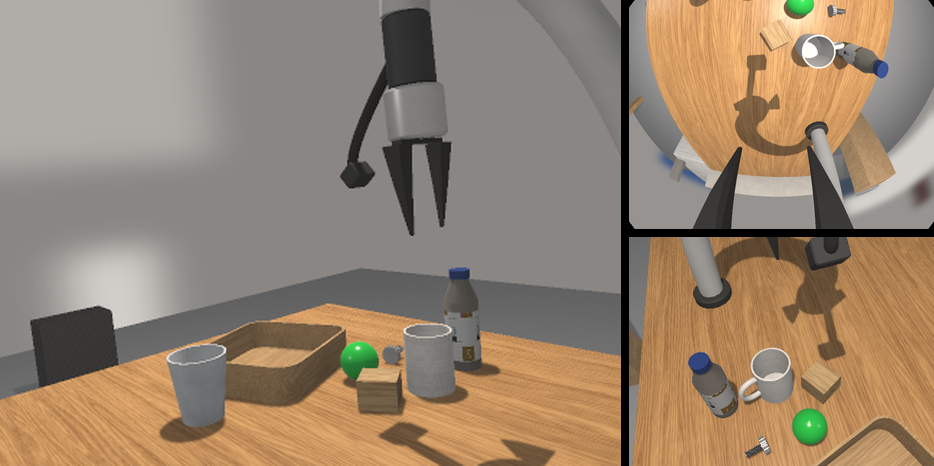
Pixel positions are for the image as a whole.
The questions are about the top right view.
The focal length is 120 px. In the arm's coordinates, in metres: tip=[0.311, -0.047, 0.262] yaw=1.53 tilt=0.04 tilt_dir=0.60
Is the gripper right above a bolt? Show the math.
Bolt: at (834, 10)
Spot straight below the gripper: (776, 68)
Offset right in the picture: about 0.134 m
Offset up in the picture: about 0.157 m
Picture right, in the arm's axes = (cos(yaw), sin(yaw)) = (cos(1.53), sin(1.53)) = (0.041, 0.999)
Picture up, in the arm's axes = (-sin(yaw), cos(yaw)) = (-0.999, 0.041)
Move = offset right * picture right + offset up * picture up = 0.134 * (0.041, 0.999) + 0.157 * (-0.999, 0.041) = (-0.151, 0.140) m
Target = tip + move = (0.311, -0.047) + (-0.151, 0.140) = (0.160, 0.093) m
Distance to move = sqrt((-0.151)^2 + 0.140^2) = 0.206 m
Lined up (within 0.02 m)? 0.206 >= 0.02, so no
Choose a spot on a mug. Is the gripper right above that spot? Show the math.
Mug: at (817, 49)
Spot straight below the gripper: (776, 68)
Offset right in the picture: about 0.105 m
Offset up in the picture: about 0.052 m
Picture right, in the arm's axes = (cos(yaw), sin(yaw)) = (cos(1.53), sin(1.53)) = (0.041, 0.999)
Picture up, in the arm's axes = (-sin(yaw), cos(yaw)) = (-0.999, 0.041)
Move = offset right * picture right + offset up * picture up = 0.105 * (0.041, 0.999) + 0.052 * (-0.999, 0.041) = (-0.048, 0.107) m
Target = tip + move = (0.311, -0.047) + (-0.048, 0.107) = (0.263, 0.060) m
Distance to move = sqrt((-0.048)^2 + 0.107^2) = 0.117 m
Lined up (within 0.02 m)? 0.117 >= 0.02, so no
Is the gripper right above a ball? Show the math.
Ball: at (800, 7)
Spot straight below the gripper: (776, 68)
Offset right in the picture: about 0.052 m
Offset up in the picture: about 0.148 m
Picture right, in the arm's axes = (cos(yaw), sin(yaw)) = (cos(1.53), sin(1.53)) = (0.041, 0.999)
Picture up, in the arm's axes = (-sin(yaw), cos(yaw)) = (-0.999, 0.041)
Move = offset right * picture right + offset up * picture up = 0.052 * (0.041, 0.999) + 0.148 * (-0.999, 0.041) = (-0.146, 0.058) m
Target = tip + move = (0.311, -0.047) + (-0.146, 0.058) = (0.165, 0.011) m
Distance to move = sqrt((-0.146)^2 + 0.058^2) = 0.157 m
Lined up (within 0.02 m)? 0.157 >= 0.02, so no
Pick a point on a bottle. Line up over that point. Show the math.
Bottle: at (863, 59)
Spot straight below the gripper: (776, 68)
Offset right in the picture: about 0.161 m
Offset up in the picture: about 0.062 m
Picture right, in the arm's axes = (cos(yaw), sin(yaw)) = (cos(1.53), sin(1.53)) = (0.041, 0.999)
Picture up, in the arm's axes = (-sin(yaw), cos(yaw)) = (-0.999, 0.041)
Move = offset right * picture right + offset up * picture up = 0.161 * (0.041, 0.999) + 0.062 * (-0.999, 0.041) = (-0.055, 0.163) m
Target = tip + move = (0.311, -0.047) + (-0.055, 0.163) = (0.256, 0.116) m
Distance to move = sqrt((-0.055)^2 + 0.163^2) = 0.172 m
Lined up before moving (within 0.02 m)? 0.172 >= 0.02, so no
